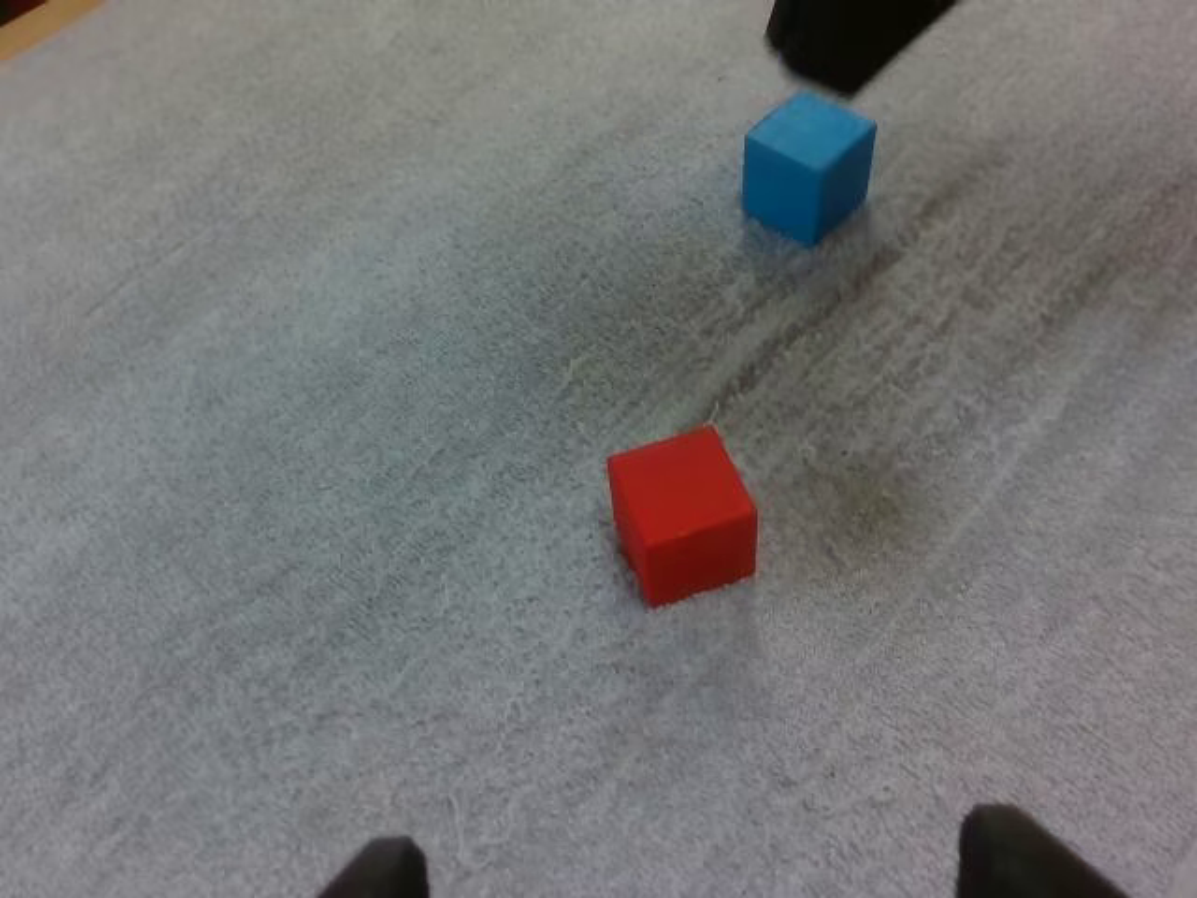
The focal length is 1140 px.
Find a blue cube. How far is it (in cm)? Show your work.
Pixel: (808, 165)
Opposite edges: (745, 137), (865, 197)
Size in pixels = √((865 − 745)² + (197 − 137)²) = 134 px
Physical size ≈ 5.6 cm
Distance from the camera = focal length × physical size ÷ size in pixels = 1140 × 5.6 ÷ 134 = 47.6 cm
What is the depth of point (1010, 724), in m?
0.347
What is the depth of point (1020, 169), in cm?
47.0
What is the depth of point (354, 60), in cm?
54.1
